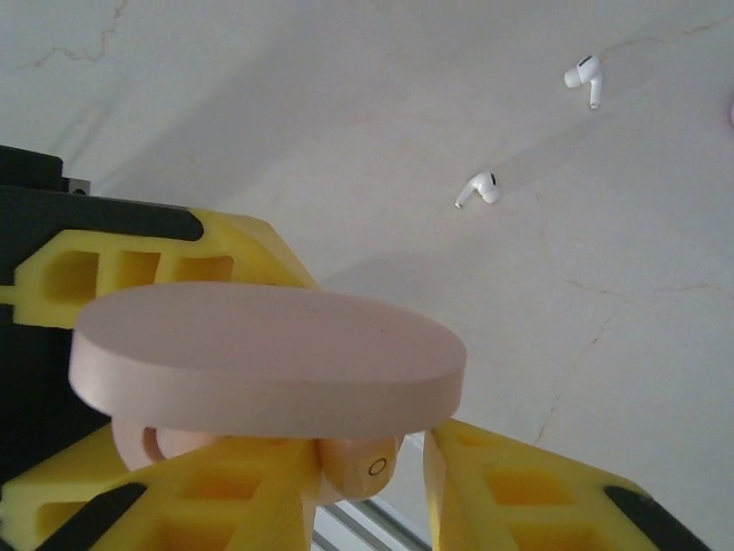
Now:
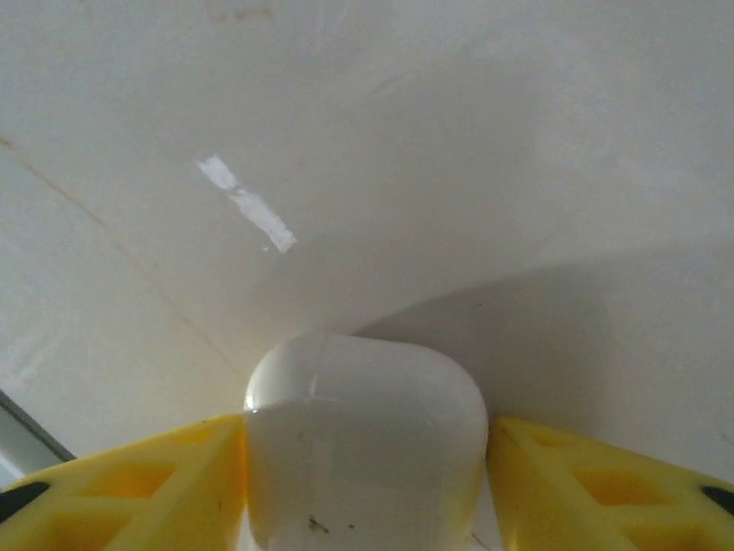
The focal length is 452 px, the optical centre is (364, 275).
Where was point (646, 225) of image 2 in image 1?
[344, 262]
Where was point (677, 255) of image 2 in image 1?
[352, 267]
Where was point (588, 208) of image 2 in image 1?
[331, 261]
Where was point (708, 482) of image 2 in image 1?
on the gripper
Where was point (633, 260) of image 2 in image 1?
[344, 270]
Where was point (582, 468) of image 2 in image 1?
on the gripper
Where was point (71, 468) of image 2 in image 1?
on the gripper
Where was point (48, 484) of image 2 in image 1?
on the gripper
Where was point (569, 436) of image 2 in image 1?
on the gripper
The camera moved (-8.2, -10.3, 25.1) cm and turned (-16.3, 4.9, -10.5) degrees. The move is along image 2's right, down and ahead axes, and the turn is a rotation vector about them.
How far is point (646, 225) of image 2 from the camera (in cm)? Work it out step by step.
Same point in image 1: (344, 262)
Lens distortion: small
Without the rotation = (344, 262) rotated by (16.3, -4.9, 10.5) degrees = (318, 121)
Disparity in x = 318 − 646 = -328 px
Pixels from centre = 318 − 364 = -46 px
Depth = (focal length × move right − pixels from centre × move ahead) ÷ disparity = (452 × (-8.2) − (-46) × 25.1) ÷ (-328) = (-3706.4 − (-1154.6)) ÷ (-328) = -2551.8 ÷ (-328) = 7.8 cm
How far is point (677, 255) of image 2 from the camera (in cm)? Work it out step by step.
Same point in image 1: (352, 267)
Lens distortion: small
Without the rotation = (352, 267) rotated by (16.3, -4.9, 10.5) degrees = (326, 128)
Disparity in x = 326 − 677 = -351 px
Pixels from centre = 326 − 364 = -38 px
Depth = (focal length × move right − pixels from centre × move ahead) ÷ disparity = (452 × (-8.2) − (-38) × 25.1) ÷ (-351) = (-3706.4 − (-953.8)) ÷ (-351) = -2752.6 ÷ (-351) = 7.8 cm
